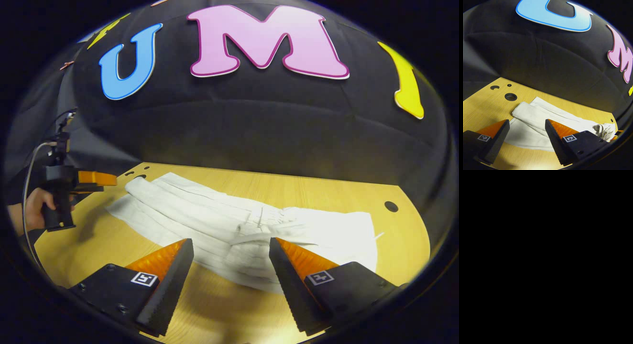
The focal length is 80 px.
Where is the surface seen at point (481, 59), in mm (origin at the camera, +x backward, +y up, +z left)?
(-252, 159, 327)

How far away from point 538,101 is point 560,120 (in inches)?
5.27

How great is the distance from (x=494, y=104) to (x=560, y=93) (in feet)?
1.025

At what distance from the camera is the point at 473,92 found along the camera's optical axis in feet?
0.929

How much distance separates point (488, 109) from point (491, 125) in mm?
133

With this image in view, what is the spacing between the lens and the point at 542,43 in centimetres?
22.7

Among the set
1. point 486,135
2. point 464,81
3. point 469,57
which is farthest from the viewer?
point 464,81

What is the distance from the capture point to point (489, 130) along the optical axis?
0.067 metres

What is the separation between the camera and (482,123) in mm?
122

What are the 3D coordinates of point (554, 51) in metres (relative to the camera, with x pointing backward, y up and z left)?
(-0.244, 0.136, -0.031)

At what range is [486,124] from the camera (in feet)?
0.417

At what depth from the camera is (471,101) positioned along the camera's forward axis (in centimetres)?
15.7

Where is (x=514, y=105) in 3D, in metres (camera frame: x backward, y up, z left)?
(-0.251, -0.086, 0.120)

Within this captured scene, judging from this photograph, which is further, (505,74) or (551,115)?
(505,74)

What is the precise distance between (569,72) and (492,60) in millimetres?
361

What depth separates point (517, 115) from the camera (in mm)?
203

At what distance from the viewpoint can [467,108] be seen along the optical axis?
0.123m

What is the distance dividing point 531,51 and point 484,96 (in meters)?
0.270

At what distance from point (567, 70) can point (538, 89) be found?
0.608ft

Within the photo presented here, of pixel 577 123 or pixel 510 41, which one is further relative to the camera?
pixel 577 123

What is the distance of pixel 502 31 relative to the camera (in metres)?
0.180

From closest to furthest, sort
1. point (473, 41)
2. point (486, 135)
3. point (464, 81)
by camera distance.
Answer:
point (486, 135) → point (473, 41) → point (464, 81)
